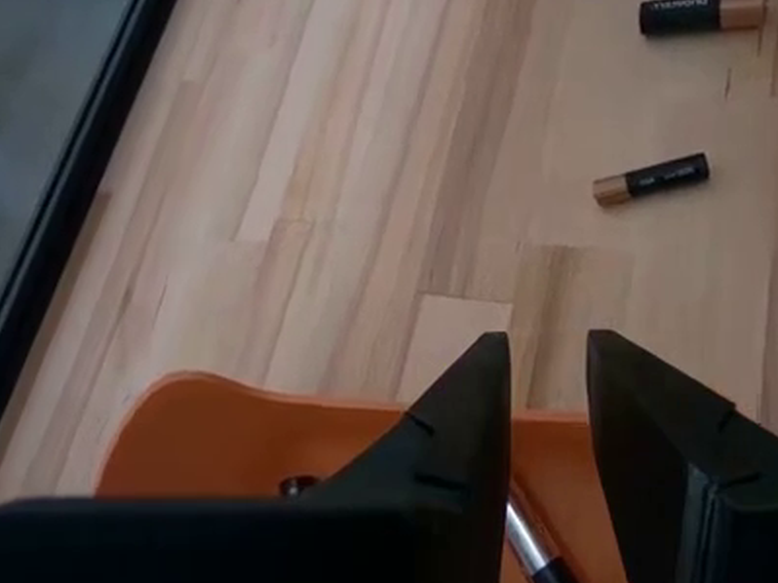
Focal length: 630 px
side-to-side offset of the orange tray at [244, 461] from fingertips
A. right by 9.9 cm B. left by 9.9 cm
B
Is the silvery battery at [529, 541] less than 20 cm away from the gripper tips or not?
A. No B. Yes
B
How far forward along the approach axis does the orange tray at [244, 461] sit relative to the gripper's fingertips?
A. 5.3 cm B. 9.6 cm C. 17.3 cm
B
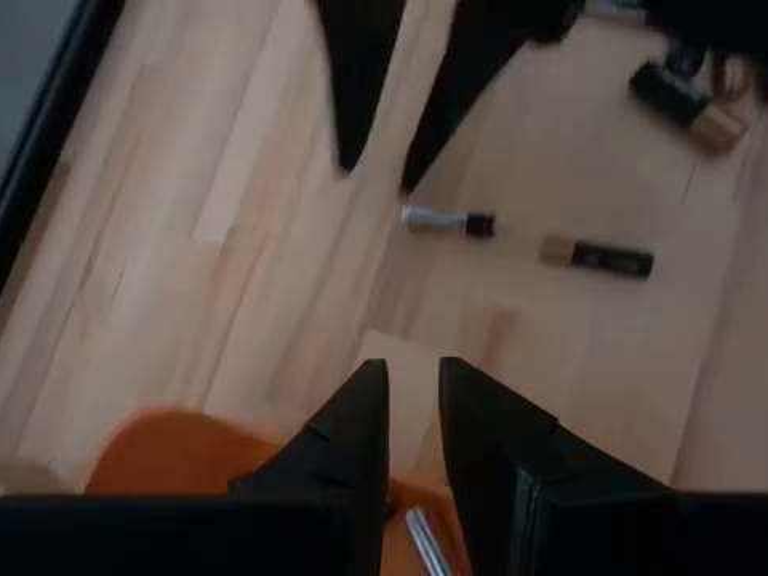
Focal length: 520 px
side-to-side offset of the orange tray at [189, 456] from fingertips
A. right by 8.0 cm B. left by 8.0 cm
B
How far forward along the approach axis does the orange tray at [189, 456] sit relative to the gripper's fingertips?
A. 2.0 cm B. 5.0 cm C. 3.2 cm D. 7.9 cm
D
